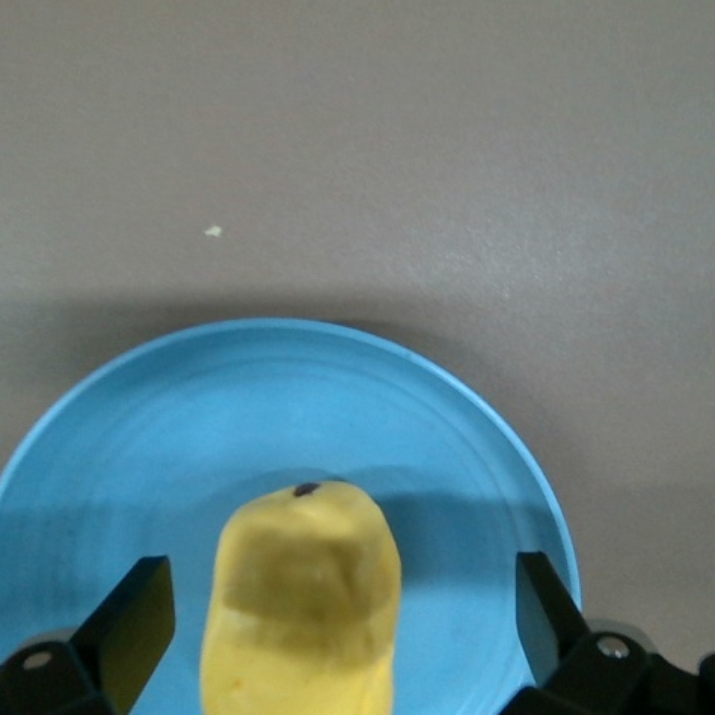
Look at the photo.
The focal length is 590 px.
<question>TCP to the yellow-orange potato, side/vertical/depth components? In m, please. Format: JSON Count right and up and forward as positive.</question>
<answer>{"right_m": -0.012, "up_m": -0.008, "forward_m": -0.005}</answer>
